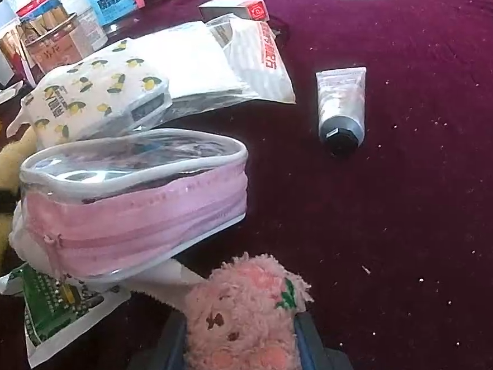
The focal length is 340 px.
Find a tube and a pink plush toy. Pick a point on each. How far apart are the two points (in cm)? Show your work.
Tube: pixel (342, 109), depth ≈ 17.5 cm
Pink plush toy: pixel (243, 344), depth ≈ 10.0 cm
Gap in the image plane ≈ 11.5 cm
Depth gap = 17.5 - 10.0 = 7.5 cm
Total distance = √(gap in the image plane² + depth gap²) = √(11.5² + 7.5²) = 13.7 cm
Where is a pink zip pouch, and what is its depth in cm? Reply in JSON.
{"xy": [134, 203], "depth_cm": 11.0}
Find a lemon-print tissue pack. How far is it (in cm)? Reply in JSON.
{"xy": [95, 96], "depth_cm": 15.4}
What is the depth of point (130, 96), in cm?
15.7
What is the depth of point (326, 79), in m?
0.218
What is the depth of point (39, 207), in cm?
10.7
